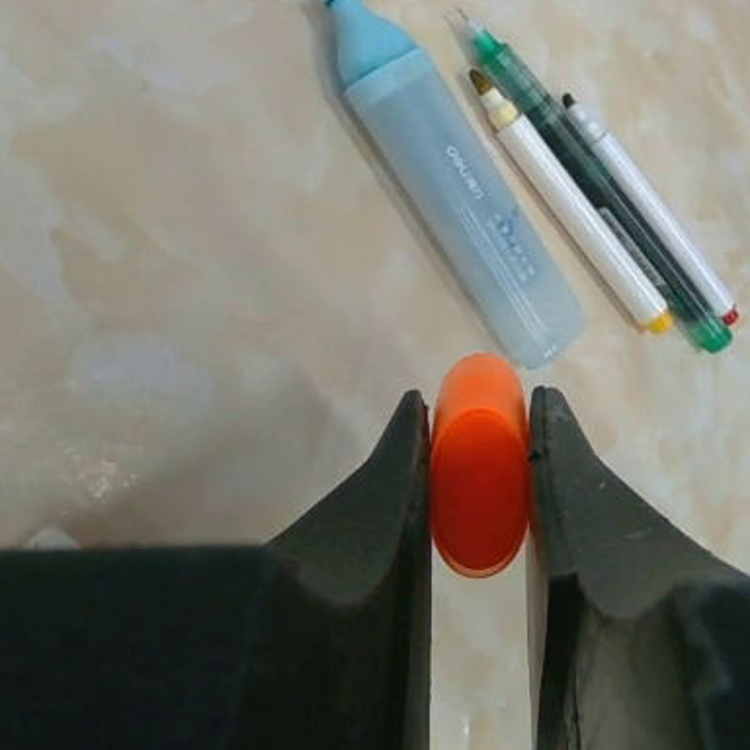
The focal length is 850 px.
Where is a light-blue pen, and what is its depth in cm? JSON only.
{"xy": [403, 102], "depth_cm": 19.0}
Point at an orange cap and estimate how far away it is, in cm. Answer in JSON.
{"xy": [477, 440], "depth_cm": 11.9}
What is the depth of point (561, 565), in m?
0.08
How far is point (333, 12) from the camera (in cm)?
19.1
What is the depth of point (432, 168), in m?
0.19
